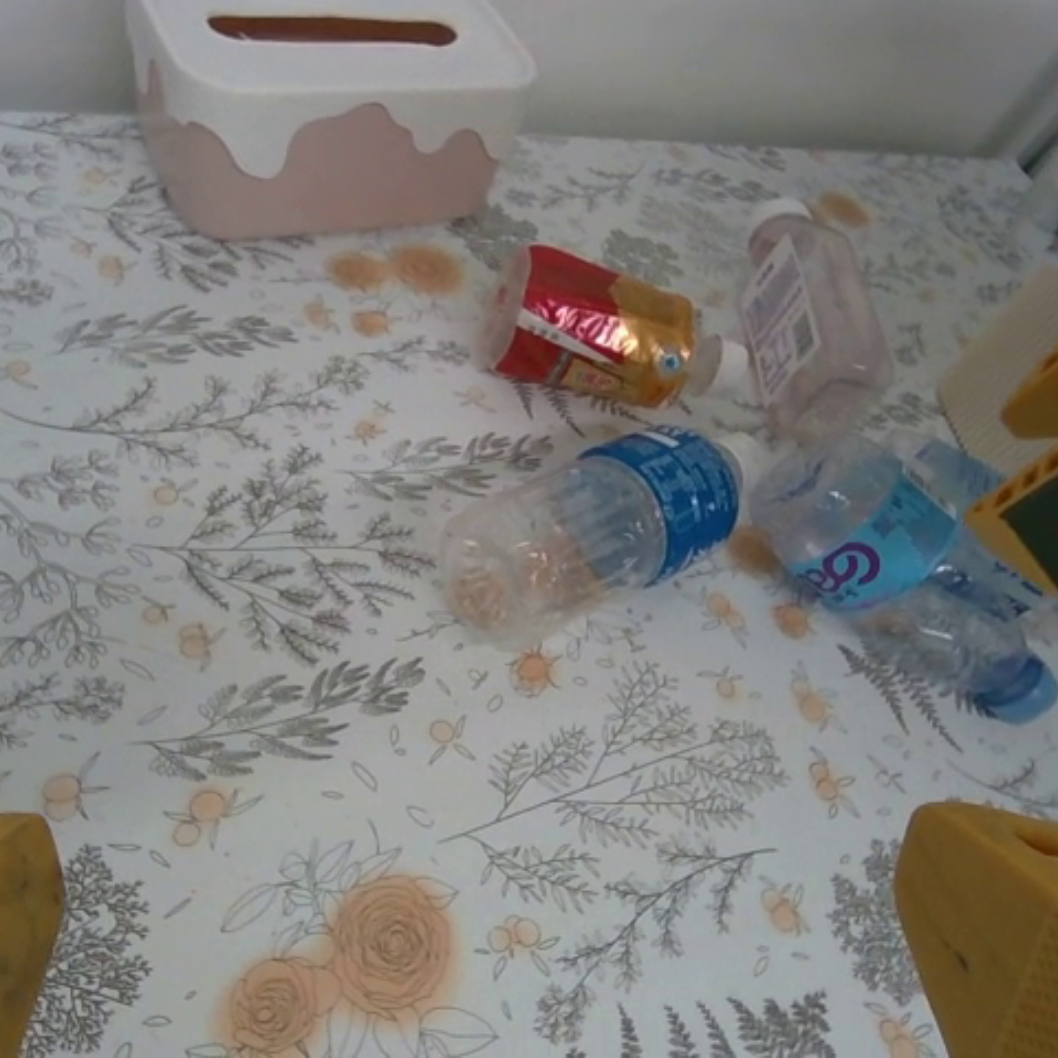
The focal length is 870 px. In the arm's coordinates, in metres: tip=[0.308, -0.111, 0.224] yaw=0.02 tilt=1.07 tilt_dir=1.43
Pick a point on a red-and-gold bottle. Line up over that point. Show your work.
Red-and-gold bottle: at (591, 329)
Going straight down, the gripper lands at: (290, 1028)
Offset right in the image: about 0.106 m
Offset up in the image: about 0.287 m
Image right, in the arm's axes = (cos(yaw), sin(yaw)) = (cos(0.02), sin(0.02)) = (1.000, 0.020)
Image up, in the arm's axes = (-sin(yaw), cos(yaw)) = (-0.020, 1.000)
Move = offset right * image right + offset up * image up = 0.106 * (1.000, 0.020) + 0.287 * (-0.020, 1.000) = (0.100, 0.289) m
Target = tip + move = (0.308, -0.111) + (0.100, 0.289) = (0.408, 0.178) m
Length of the move = sqrt(0.100^2 + 0.289^2) = 0.306 m
Lined up to begin with (within 0.02 m)? 0.306 >= 0.02, so no
